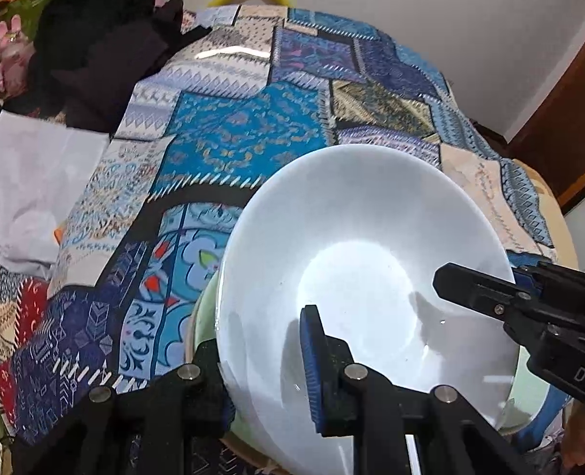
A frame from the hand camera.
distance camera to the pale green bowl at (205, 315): 0.122 meters
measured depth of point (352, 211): 0.145 meters
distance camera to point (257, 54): 0.547 meters
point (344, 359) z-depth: 0.086 meters
